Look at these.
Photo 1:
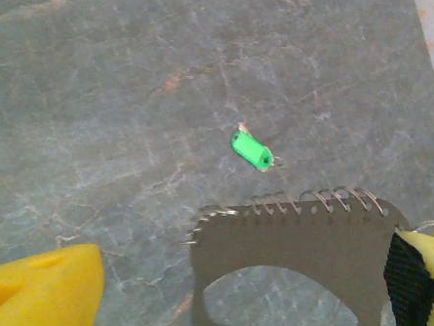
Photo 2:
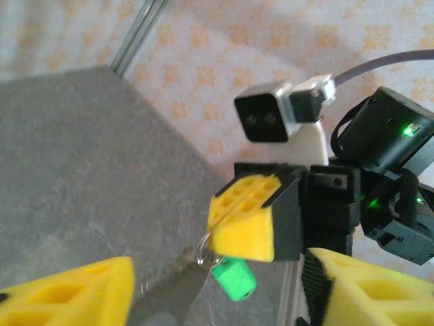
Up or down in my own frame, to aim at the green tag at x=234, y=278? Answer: Down.
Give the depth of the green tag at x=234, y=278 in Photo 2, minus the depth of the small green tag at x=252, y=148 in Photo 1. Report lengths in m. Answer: -0.195 m.
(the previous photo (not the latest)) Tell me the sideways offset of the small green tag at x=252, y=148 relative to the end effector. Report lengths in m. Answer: Right: 0.008 m.
